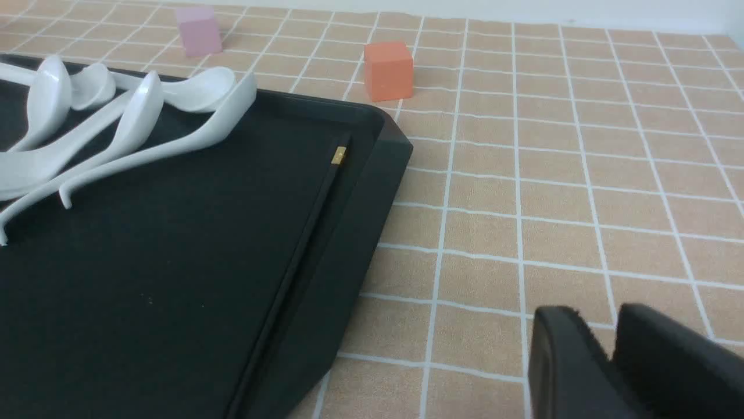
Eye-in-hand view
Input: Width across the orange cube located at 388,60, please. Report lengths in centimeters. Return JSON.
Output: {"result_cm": 4}
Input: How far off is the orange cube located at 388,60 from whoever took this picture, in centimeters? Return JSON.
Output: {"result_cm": 43}
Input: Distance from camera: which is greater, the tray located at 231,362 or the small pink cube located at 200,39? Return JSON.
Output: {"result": "small pink cube"}
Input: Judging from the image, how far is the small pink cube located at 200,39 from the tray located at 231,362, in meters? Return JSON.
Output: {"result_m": 0.35}
